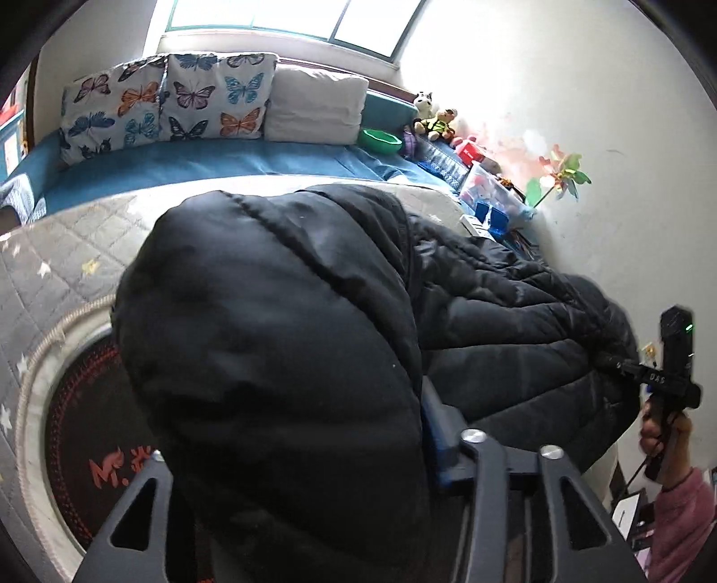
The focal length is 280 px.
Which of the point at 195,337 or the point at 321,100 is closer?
the point at 195,337

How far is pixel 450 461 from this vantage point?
69mm

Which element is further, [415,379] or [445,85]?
[445,85]

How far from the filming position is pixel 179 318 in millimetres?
63

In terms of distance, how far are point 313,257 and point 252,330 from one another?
33mm

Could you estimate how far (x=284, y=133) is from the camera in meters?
1.65

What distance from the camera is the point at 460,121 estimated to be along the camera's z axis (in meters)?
2.15

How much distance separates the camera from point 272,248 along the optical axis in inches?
3.26

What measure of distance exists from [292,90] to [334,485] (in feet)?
7.10

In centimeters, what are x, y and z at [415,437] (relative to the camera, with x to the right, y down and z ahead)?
(1.7, 3.8, 7.6)

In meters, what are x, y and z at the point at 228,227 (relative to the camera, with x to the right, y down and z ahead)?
(-0.042, -0.027, 0.079)

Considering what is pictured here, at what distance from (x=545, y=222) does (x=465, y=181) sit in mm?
726

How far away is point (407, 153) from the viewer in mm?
2285

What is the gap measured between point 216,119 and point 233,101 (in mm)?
166

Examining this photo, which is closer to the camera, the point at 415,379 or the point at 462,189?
the point at 415,379

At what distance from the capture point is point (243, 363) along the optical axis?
63mm

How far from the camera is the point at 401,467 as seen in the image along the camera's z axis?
0.230 feet

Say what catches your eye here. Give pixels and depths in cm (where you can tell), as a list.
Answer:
- black jacket [287,359]: 6.8 cm
- bed [76,251]
